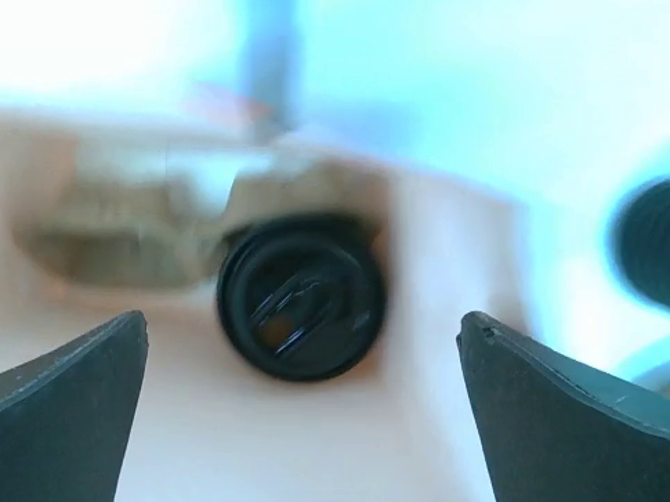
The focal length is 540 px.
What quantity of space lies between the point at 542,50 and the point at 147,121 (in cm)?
27.3

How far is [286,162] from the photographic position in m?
0.376

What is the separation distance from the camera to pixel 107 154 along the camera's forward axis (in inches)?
14.54

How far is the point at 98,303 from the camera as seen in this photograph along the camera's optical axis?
0.382 metres

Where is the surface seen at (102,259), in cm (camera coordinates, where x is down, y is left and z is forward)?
(0.6, 16.7, 38.0)

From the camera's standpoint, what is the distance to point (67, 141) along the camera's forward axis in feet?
1.203

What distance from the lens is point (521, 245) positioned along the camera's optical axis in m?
0.392

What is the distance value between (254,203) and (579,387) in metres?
0.309

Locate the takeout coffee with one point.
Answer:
(300, 296)

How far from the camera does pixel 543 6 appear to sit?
1.208 ft

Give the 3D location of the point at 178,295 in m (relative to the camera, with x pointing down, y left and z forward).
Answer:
(0.032, 0.113, 0.385)

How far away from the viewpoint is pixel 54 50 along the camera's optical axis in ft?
1.174

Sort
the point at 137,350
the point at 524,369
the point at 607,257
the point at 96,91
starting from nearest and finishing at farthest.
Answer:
the point at 524,369, the point at 137,350, the point at 96,91, the point at 607,257

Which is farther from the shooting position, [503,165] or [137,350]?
[503,165]

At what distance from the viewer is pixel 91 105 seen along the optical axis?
0.364m

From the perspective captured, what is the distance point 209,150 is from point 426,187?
153 millimetres

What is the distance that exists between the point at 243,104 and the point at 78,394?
0.296m

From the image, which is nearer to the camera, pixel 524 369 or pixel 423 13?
pixel 524 369
